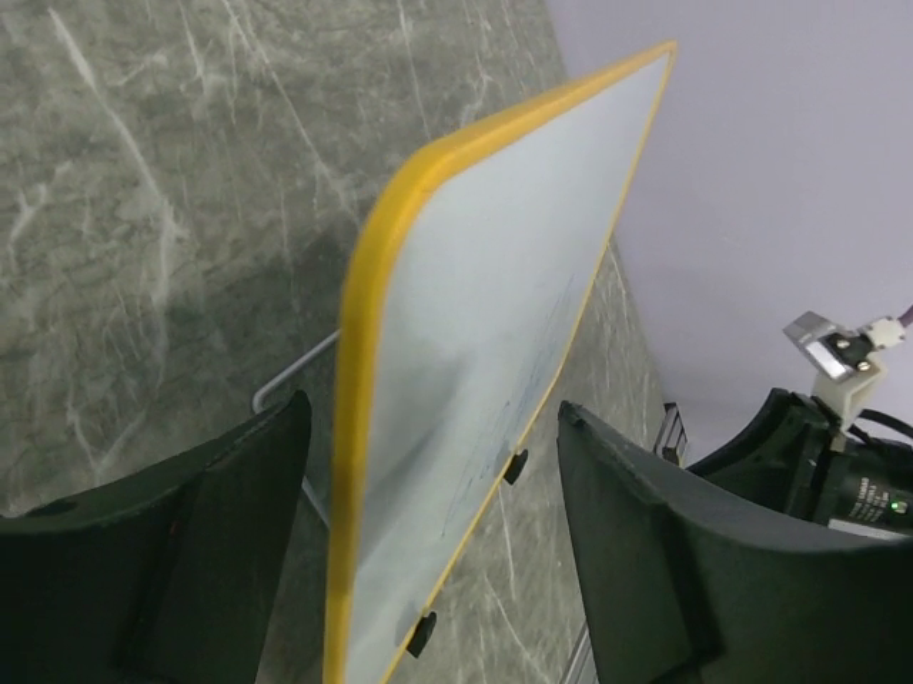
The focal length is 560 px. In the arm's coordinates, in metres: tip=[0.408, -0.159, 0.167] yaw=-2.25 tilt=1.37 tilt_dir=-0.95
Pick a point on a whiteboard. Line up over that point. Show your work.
Whiteboard: at (482, 242)
Going straight down, the gripper lands at: (429, 412)
Gap right in the picture ≈ -0.012 m (measured parallel to the ground, though from here the point appears right of the landing spot)
Gap up in the picture ≈ 0.036 m
Picture right, in the arm's axes = (cos(yaw), sin(yaw)) = (cos(-2.25), sin(-2.25)) = (-0.628, -0.778)
Picture up, in the arm's axes = (-sin(yaw), cos(yaw)) = (0.778, -0.628)
Move = gap right × picture right + gap up × picture up = -0.012 × (-0.628, -0.778) + 0.036 × (0.778, -0.628) = (0.036, -0.013) m
New position = tip + move = (0.408, -0.159) + (0.036, -0.013) = (0.444, -0.172) m
Length of the move = √(0.036² + (-0.013)²) = 0.038 m
Lined up before moving (within 0.02 m)? 0.038 ≥ 0.02, so no
